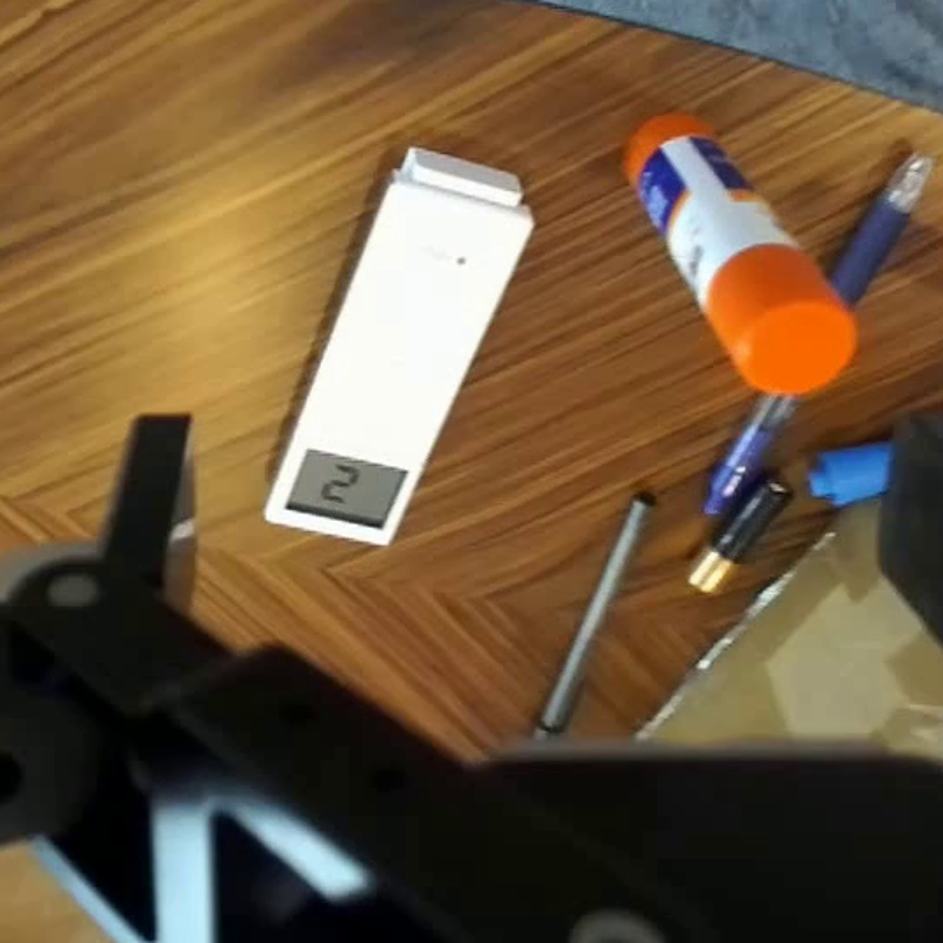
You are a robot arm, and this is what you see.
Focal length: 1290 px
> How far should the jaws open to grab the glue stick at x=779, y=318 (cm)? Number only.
2.4
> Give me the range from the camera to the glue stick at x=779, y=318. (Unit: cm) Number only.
28.2
